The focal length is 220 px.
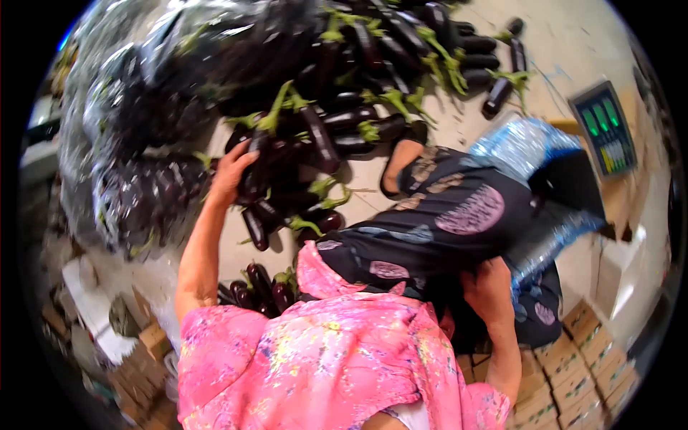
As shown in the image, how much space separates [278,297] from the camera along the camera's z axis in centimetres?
68.7

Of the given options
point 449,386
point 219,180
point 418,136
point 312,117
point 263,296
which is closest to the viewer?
point 449,386

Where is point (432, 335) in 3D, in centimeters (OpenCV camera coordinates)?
(12.0, 17.6, 27.7)

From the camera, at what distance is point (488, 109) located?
0.502 metres

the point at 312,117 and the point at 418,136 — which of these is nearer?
the point at 312,117

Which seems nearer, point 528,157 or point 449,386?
point 449,386

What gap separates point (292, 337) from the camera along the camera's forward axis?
221 mm

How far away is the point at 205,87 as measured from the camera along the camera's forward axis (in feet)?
1.232

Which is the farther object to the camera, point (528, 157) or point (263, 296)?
point (263, 296)

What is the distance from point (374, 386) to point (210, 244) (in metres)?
0.344

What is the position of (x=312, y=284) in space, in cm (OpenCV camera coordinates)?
(-6.7, 11.6, 36.1)

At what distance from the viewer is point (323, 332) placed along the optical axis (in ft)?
0.742

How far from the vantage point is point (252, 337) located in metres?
0.206

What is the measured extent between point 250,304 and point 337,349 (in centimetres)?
68.0

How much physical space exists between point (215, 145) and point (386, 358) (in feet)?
2.672

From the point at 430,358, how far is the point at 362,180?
19.75 inches

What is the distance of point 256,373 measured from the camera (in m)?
0.162

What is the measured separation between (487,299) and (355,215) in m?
0.464

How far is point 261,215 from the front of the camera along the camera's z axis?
0.642 meters

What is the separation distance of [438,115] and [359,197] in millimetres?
349

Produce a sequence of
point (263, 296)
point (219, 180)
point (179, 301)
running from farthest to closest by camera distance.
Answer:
point (263, 296) > point (219, 180) > point (179, 301)

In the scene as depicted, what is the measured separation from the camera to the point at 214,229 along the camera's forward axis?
343 millimetres

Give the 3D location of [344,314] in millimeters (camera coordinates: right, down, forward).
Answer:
(-9, 123, 260)
